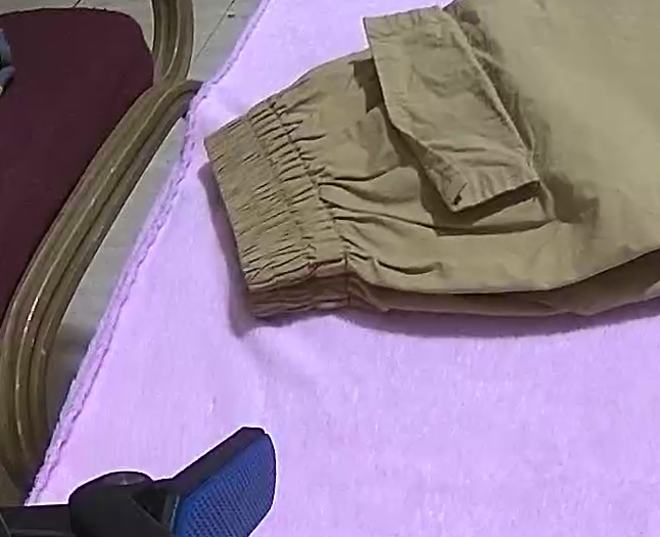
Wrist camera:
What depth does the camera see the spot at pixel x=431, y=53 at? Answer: The spot at pixel x=431, y=53 sits about 367mm away.
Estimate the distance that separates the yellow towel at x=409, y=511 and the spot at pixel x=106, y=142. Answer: I don't see any yellow towel in this image.
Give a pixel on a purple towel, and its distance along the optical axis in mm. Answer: x=498, y=414, 285mm
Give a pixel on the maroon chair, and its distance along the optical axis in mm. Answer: x=51, y=114, 436mm
